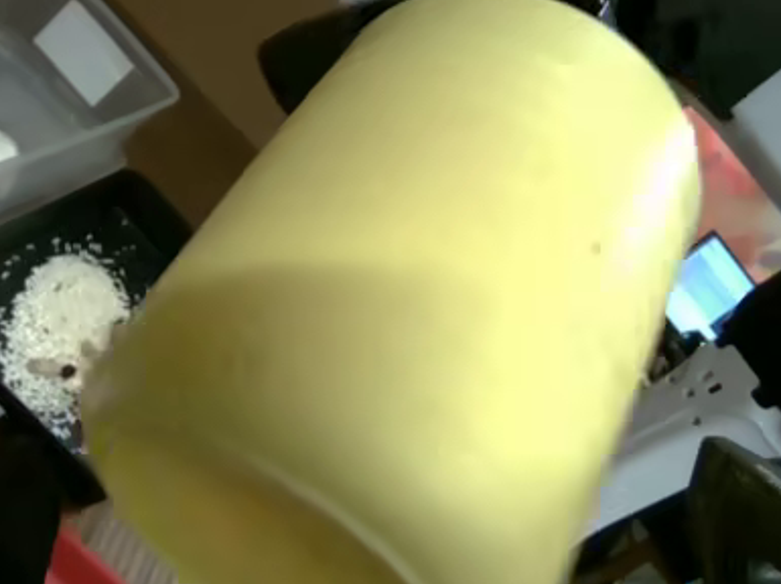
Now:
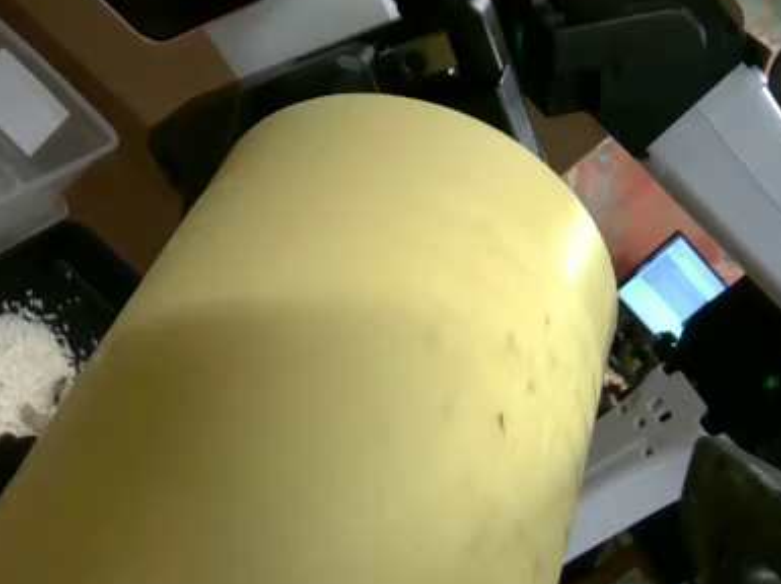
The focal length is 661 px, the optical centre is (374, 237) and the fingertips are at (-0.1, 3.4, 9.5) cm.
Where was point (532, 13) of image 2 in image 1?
out of view
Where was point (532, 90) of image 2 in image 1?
[629, 32]
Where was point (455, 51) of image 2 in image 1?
out of view
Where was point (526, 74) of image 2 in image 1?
[622, 20]
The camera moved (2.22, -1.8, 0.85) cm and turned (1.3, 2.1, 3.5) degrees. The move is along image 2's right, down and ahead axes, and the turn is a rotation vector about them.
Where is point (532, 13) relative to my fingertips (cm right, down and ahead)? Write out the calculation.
Same point in image 1: out of view, so can't triangulate
Depth by eye ≈ 22.6 cm
Right of the camera = (x - centre x) × depth / focal length = (532 - 374) × 22.6 / 661 = 5.4 cm
Down from the camera = (y - centre y) × depth / focal length = (13 - 237) × 22.6 / 661 = -7.7 cm
Offset = (right, down, depth) - fingertips = (5.4, -7.7, 22.6) - (-0.1, 3.4, 9.5) = (5.5, -11.1, 13.1) cm
Between the fingers? no
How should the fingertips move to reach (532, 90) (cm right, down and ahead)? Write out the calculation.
Same point in image 1: (629, 32)
Lens distortion: small
Corrected for the turn = (629, 32) rotated by (-1.3, -2.1, -3.5) degrees = (588, 37)
Disparity in x = 588 - 532 = 56 px
Pixels from centre = 588 - 374 = 214 px
Depth = (focal length × move right - pixels from centre × move ahead) / disparity = (661 × 2.22 - 214 × 0.85) / 56 = (1467.42 - 181.9) / 56 = 1285.52 / 56 = 23.0 cm
Right of the camera = (x - centre x) × depth / focal length = (532 - 374) × 23.0 / 661 = 5.5 cm
Down from the camera = (y - centre y) × depth / focal length = (90 - 237) × 23.0 / 661 = -5.1 cm
Offset = (right, down, depth) - fingertips = (5.5, -5.1, 23.0) - (-0.1, 3.4, 9.5) = (5.6, -8.5, 13.5) cm
Between the fingers? no
